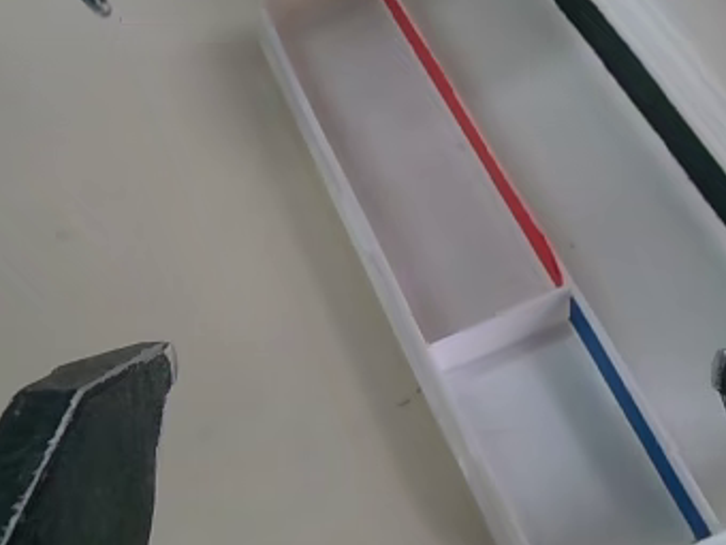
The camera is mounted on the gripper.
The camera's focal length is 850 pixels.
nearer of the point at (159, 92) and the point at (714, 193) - the point at (714, 193)
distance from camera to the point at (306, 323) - 21.1 cm
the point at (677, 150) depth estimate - 22.0 cm
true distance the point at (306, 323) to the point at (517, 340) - 5.2 cm
